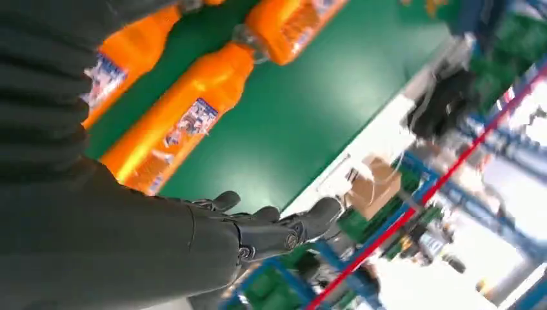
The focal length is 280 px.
Tell me the distance from the camera to point (447,107). (Unit: m)
=> 1.018
Tell me the distance from the camera to point (460,101). (Unit: m)
=> 1.014
Tell me the distance from the camera to point (224,43). (Unit: m)
=> 0.397
Tell me the distance from the camera to point (458,31). (Unit: m)
=> 0.812
Tell me the distance from the camera to point (247,28). (Unit: m)
=> 0.384
Tell me the distance from the camera to point (202,55). (Unit: m)
=> 0.384
